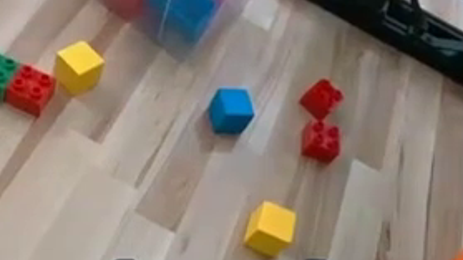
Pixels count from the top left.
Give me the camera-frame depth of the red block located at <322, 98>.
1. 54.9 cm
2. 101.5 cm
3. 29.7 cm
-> 1
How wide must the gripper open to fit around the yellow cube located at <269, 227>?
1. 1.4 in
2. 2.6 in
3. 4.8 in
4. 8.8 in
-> 1
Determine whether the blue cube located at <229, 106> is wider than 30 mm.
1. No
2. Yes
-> 2
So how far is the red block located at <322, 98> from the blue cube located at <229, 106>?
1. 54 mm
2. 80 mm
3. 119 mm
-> 3
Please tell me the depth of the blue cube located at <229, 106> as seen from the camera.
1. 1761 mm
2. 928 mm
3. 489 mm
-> 3
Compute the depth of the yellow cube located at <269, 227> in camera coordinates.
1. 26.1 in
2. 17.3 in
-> 2
